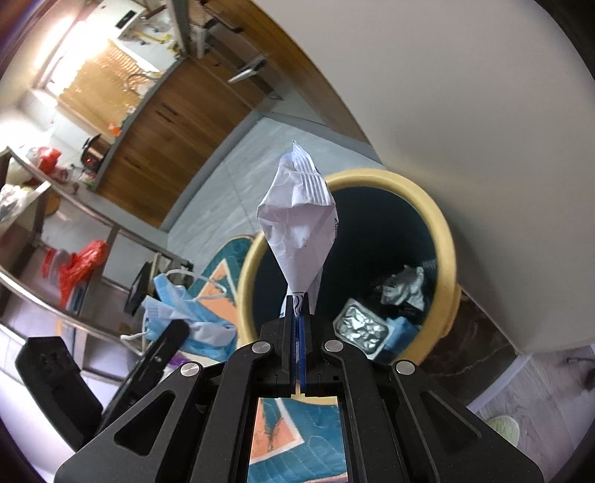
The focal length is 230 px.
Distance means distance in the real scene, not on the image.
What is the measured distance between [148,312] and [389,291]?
13.17 inches

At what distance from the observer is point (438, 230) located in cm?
16.5

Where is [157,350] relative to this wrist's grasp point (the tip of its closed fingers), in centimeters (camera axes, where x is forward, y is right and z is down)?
(0.4, -10.5, 4.1)

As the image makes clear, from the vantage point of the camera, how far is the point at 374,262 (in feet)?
1.255

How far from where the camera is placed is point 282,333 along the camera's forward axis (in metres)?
0.090

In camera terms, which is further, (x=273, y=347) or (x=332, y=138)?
(x=332, y=138)

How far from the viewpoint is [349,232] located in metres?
0.340

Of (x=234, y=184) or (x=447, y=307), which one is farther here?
(x=234, y=184)

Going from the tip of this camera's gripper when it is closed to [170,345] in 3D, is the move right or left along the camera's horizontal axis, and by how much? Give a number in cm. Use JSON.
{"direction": "left", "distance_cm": 9.7}

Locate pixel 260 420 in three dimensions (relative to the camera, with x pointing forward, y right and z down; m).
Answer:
(0.214, -0.045, 0.210)

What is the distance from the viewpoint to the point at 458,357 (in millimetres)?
287

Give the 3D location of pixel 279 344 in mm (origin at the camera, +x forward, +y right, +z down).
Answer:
(85, -7, 39)

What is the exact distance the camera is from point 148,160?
4.278ft

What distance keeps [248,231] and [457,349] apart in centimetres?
77.7

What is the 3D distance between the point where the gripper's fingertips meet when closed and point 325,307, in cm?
27.1

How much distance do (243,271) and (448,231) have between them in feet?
0.828

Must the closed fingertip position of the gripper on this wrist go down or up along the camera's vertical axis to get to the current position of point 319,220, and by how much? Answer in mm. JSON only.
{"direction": "up", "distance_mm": 47}

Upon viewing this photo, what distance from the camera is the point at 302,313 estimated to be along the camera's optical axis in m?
0.100

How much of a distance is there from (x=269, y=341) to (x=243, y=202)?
98.4 cm

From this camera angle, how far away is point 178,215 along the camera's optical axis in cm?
166.7

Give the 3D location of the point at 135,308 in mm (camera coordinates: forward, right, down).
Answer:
(835, -749, 290)

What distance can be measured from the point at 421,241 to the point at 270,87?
0.739 meters

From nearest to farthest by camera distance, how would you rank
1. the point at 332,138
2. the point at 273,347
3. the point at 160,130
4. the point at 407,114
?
the point at 273,347 → the point at 407,114 → the point at 332,138 → the point at 160,130

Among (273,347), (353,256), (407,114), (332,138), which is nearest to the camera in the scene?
(273,347)

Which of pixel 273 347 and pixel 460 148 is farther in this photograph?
pixel 460 148

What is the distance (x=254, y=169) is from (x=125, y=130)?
103.7cm

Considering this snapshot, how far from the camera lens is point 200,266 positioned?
1.016 metres
